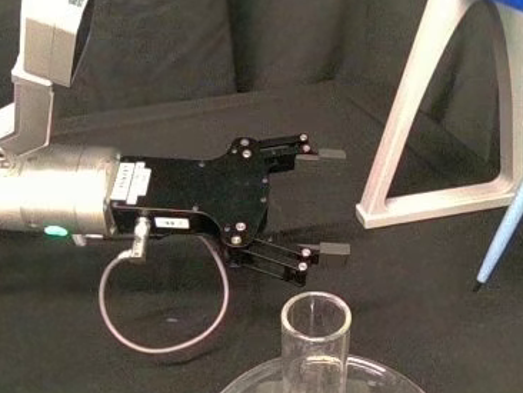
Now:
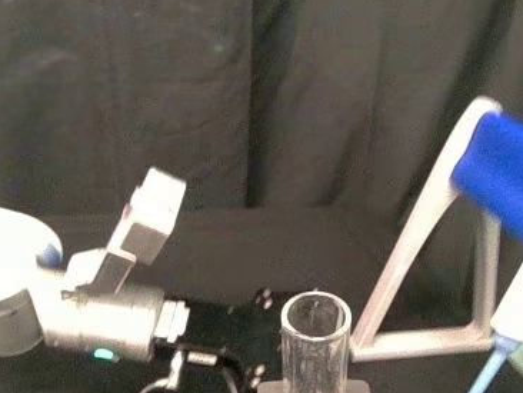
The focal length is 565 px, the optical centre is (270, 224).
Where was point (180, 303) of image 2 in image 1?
[140, 163]
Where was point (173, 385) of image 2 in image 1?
[139, 255]
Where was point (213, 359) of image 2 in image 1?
[185, 223]
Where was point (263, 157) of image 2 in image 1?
[248, 31]
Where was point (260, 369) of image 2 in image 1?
[241, 226]
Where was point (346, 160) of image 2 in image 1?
[343, 24]
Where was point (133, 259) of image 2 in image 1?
[47, 83]
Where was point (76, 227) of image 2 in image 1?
hidden
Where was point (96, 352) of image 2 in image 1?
[47, 229]
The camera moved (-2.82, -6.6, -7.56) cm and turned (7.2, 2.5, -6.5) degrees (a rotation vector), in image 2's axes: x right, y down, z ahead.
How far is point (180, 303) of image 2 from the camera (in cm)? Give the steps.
Match in image 1: (140, 163)
Lens distortion: small
Without the rotation = (140, 163) rotated by (-7.2, -2.5, 6.5) degrees = (119, 218)
Parallax in y = 218 - 303 = -85 px
Pixels from centre = 218 - 224 = -6 px
Depth = (focal length × move down - pixels from centre × move ahead) / parallax = (565 × (-6.6) - (-6) × (-7.56)) / (-85) = (-3729 - 45.36) / (-85) = -3774.36 / (-85) = 44.4 cm
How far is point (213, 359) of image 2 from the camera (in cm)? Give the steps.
Match in image 1: (185, 223)
Lens distortion: small
Without the rotation = (185, 223) rotated by (-7.2, -2.5, 6.5) degrees = (156, 283)
Parallax in y = 283 - 359 = -76 px
Pixels from centre = 283 - 224 = 59 px
Depth = (focal length × move down - pixels from centre × move ahead) / parallax = (565 × (-6.6) - 59 × (-7.56)) / (-76) = (-3729 - (-446.04)) / (-76) = -3282.96 / (-76) = 43.2 cm
